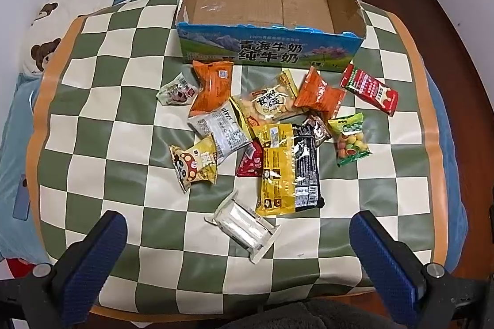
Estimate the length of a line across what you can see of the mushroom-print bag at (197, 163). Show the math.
True span: about 6.2 cm
Edges: (175, 169), (216, 158)
Span in the image = sqrt((216 - 175)^2 + (169 - 158)^2) = 42 px
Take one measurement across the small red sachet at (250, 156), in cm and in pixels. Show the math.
True span: about 5.3 cm
Edges: (248, 177), (252, 141)
Span in the image = sqrt((252 - 248)^2 + (177 - 141)^2) = 36 px
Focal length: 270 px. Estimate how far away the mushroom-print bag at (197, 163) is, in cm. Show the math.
Depth = focal length * true span / span in the image = 270 * 6.2 / 42 = 39.9 cm
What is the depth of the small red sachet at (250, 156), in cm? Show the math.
Depth = focal length * true span / span in the image = 270 * 5.3 / 36 = 39.8 cm
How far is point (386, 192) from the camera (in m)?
0.39
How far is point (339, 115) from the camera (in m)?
0.42
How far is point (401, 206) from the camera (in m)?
0.38
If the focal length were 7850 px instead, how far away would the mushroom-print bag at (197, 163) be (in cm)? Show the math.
Depth = focal length * true span / span in the image = 7850 * 6.2 / 42 = 1158.8 cm
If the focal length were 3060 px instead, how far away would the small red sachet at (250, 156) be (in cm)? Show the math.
Depth = focal length * true span / span in the image = 3060 * 5.3 / 36 = 450.5 cm
